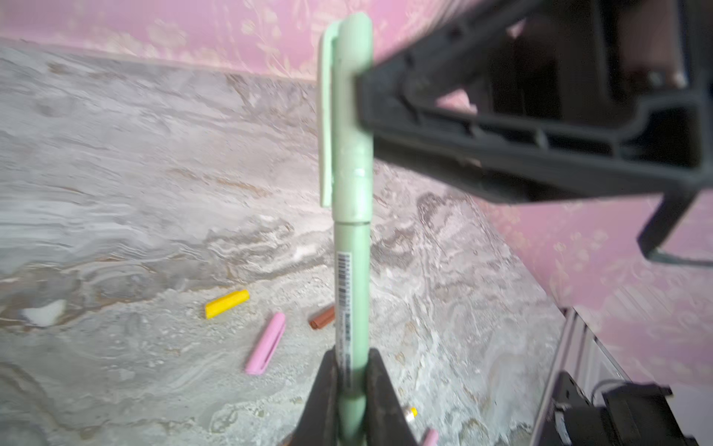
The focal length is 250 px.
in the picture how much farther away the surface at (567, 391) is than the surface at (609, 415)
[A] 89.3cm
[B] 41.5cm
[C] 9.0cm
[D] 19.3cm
C
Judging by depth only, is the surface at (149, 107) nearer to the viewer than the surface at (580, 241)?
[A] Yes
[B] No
A
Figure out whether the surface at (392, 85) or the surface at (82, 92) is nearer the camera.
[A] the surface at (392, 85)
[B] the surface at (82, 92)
A
